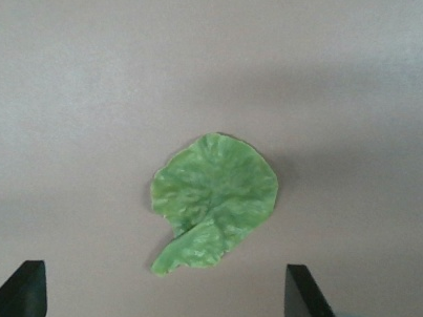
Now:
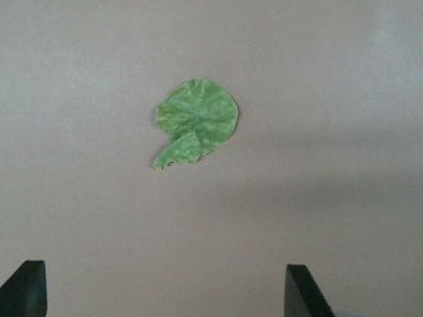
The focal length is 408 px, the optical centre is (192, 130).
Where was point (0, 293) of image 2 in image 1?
on the gripper
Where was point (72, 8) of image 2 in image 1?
[8, 38]
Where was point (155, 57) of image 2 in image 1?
[143, 104]
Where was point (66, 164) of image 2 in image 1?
hidden
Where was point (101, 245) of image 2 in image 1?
out of view
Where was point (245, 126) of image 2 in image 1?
[288, 201]
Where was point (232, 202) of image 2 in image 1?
[275, 313]
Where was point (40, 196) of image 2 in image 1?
out of view
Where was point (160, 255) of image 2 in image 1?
out of view
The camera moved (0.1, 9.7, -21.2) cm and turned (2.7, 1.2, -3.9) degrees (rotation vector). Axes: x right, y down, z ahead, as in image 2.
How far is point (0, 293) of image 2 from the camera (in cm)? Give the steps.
In image 1: it moves with the camera, so can't triangulate
Estimated depth ~ 12.4 cm
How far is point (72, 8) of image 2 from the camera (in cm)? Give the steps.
In image 1: (8, 38)
Lens distortion: small
Without the rotation = (8, 38) rotated by (-2.7, -1.2, 3.9) degrees = (6, 45)
Disparity in x = 6 - 72 = -66 px
Pixels from centre = 6 - 192 = -186 px
Depth = (focal length * move right - pixels from centre * move ahead) / disparity = (408 * 0.1 - (-186) * (-21.2)) / (-66) = (40.8 - 3943.2) / (-66) = -3902.4 / (-66) = 59.1 cm
